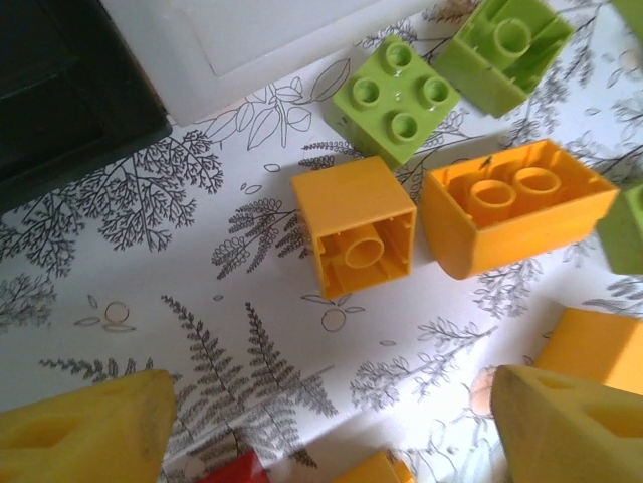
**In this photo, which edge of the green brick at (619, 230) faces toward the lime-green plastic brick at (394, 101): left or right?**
left

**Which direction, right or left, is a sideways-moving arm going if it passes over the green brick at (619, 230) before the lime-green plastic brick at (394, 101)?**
left

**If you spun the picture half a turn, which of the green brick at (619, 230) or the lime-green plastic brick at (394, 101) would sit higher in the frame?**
the green brick

